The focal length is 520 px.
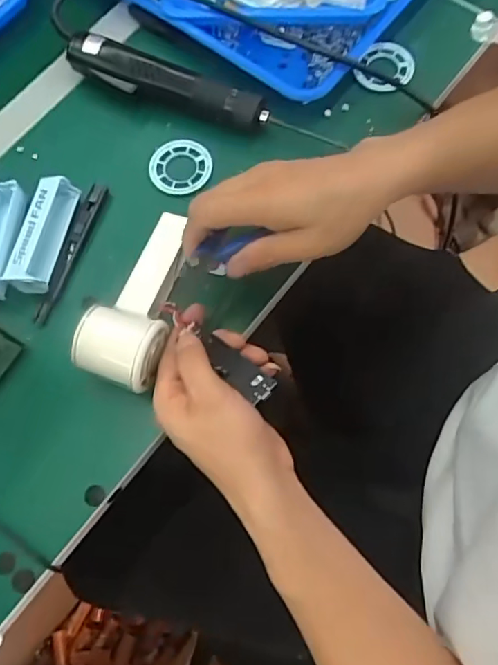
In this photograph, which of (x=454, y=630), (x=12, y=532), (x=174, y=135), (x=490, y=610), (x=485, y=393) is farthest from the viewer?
(x=174, y=135)

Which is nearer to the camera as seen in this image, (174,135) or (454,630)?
(454,630)

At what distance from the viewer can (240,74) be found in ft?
1.622

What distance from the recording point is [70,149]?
50.4cm

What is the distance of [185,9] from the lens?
0.509 m

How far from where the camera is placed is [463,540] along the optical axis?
39.4cm

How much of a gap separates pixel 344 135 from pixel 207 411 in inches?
11.70

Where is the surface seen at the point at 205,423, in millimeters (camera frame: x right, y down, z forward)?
(-30, 62, 354)

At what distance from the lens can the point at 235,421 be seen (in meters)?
0.354

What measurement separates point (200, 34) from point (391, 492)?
48.4 centimetres

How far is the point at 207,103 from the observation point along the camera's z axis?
0.491m

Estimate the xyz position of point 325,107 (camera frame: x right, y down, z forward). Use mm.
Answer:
(73, -215, 500)

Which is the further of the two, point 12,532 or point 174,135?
point 174,135

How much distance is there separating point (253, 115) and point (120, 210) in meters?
0.151

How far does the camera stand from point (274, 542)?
0.347 metres

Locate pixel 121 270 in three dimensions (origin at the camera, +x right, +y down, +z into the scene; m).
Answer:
(-0.115, -0.056, 0.471)

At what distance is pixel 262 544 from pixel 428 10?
51.8cm

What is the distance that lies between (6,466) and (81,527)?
80mm

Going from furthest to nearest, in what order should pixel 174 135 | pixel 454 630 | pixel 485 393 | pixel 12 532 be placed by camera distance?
pixel 174 135
pixel 485 393
pixel 12 532
pixel 454 630

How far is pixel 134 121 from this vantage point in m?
0.508

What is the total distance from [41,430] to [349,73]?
42.5 centimetres

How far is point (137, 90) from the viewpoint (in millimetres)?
499

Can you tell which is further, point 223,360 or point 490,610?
point 223,360
